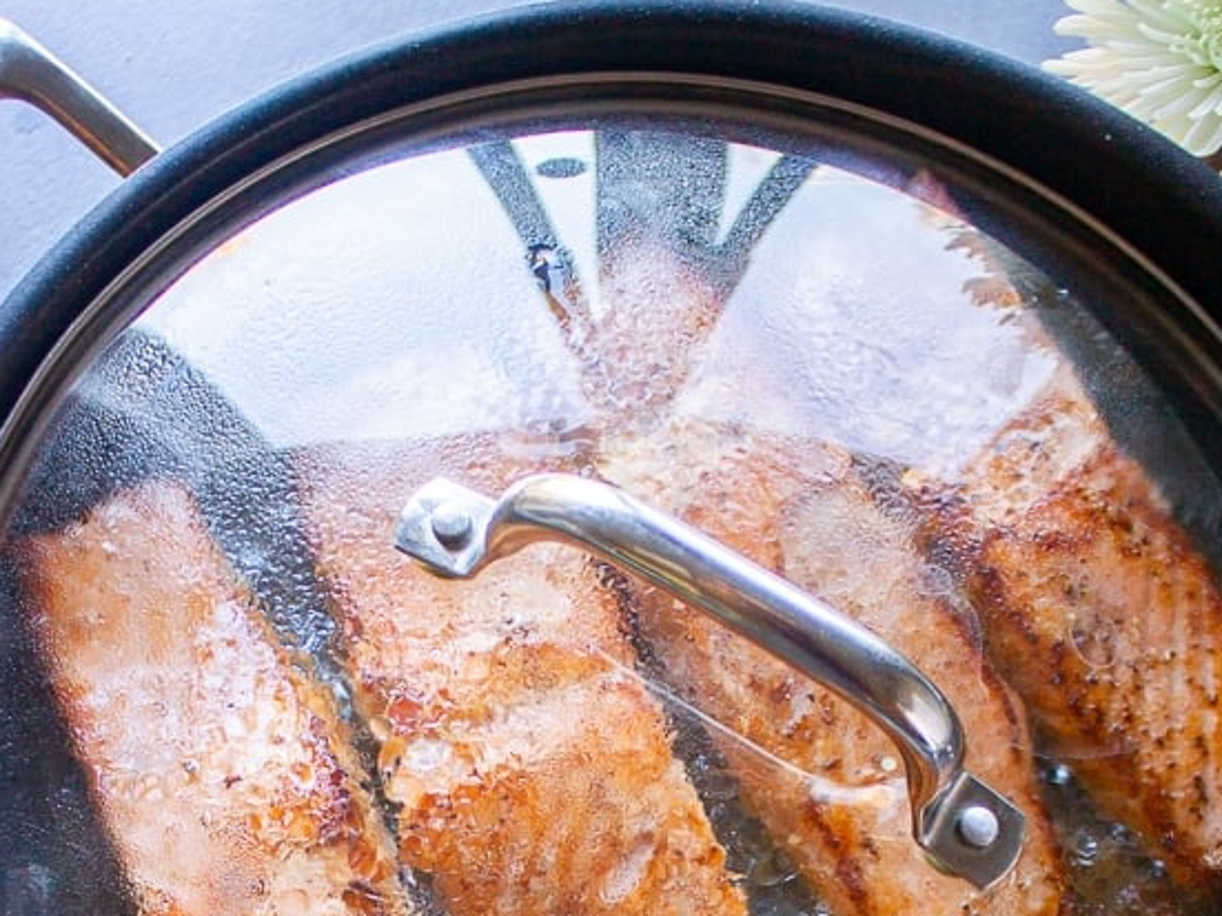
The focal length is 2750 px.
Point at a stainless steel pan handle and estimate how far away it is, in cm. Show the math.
Position in the image: (750, 613)
Opposite edges: (440, 480), (1025, 826)
Size in the image = sqrt((1025 - 440)^2 + (826 - 480)^2) = 680 px
True size: about 11.3 cm
Depth = focal length * true size / size in the image = 2750 * 11.3 / 680 = 45.7 cm
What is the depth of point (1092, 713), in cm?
51.4
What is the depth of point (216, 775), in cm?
49.7
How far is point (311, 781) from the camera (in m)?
0.500
